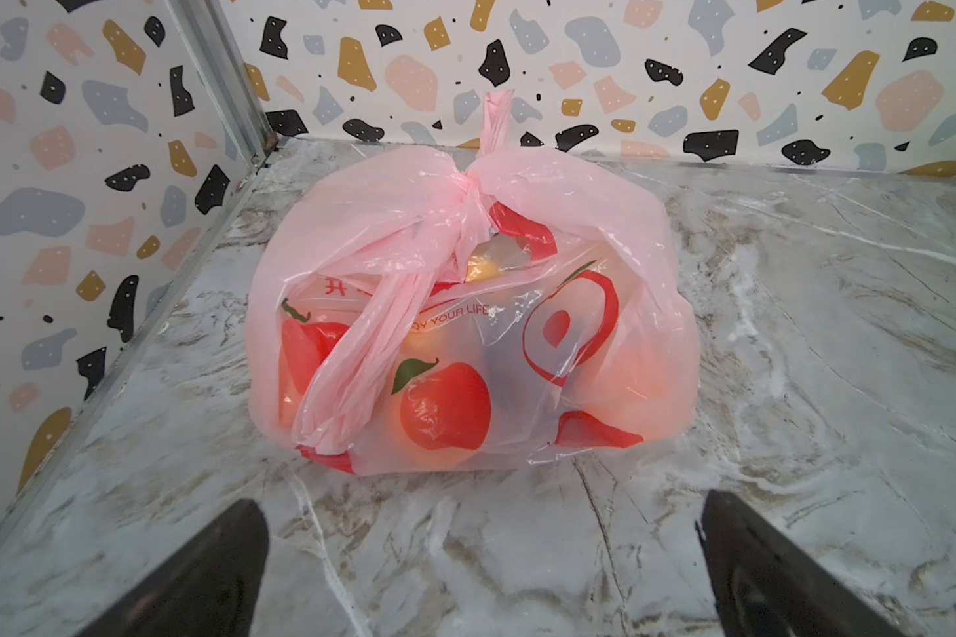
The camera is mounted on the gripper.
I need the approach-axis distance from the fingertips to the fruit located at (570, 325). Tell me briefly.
About 6.0 inches along the axis.
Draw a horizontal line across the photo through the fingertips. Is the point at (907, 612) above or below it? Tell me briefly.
In the photo, the point at (907, 612) is below the fingertips.
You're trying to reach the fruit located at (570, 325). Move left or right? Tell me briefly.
The fruit located at (570, 325)? right.
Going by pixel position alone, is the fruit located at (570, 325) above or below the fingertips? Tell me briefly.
In the shot, the fruit located at (570, 325) is above the fingertips.
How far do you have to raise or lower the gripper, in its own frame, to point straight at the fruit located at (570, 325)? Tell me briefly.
Move 2.0 inches down.
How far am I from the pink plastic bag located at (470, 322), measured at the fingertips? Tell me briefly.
I estimate 7.5 inches.
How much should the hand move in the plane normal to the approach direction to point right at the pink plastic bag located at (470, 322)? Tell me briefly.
It's 0.3 inches to the left and 2.5 inches down.
